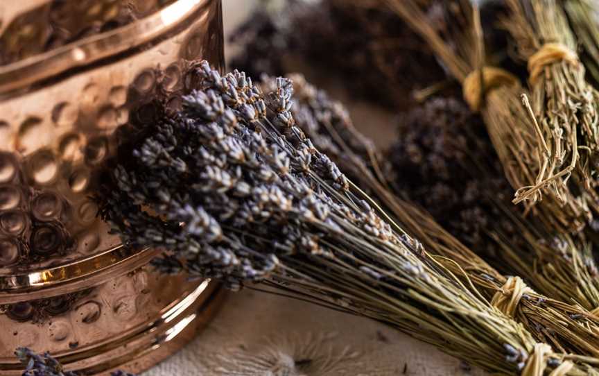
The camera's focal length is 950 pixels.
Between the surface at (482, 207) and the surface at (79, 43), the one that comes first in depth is the surface at (79, 43).
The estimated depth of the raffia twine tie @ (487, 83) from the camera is 483 mm.
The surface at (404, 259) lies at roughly 381 mm from the camera.
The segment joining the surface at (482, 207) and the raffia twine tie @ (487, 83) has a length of 65 mm.
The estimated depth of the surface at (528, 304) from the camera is 399 mm.
